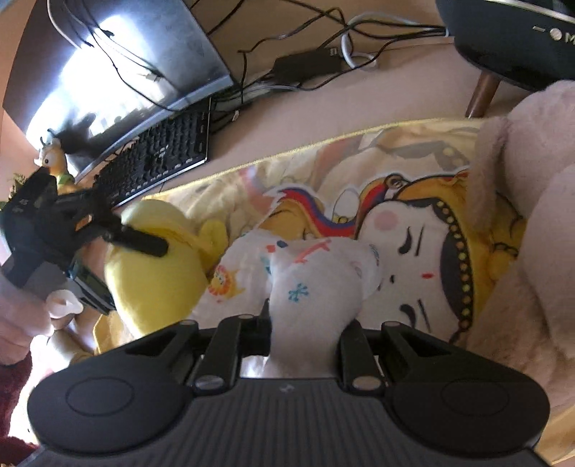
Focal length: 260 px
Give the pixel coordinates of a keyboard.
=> (x=161, y=157)
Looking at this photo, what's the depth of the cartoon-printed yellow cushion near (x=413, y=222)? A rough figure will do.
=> roughly 0.20 m
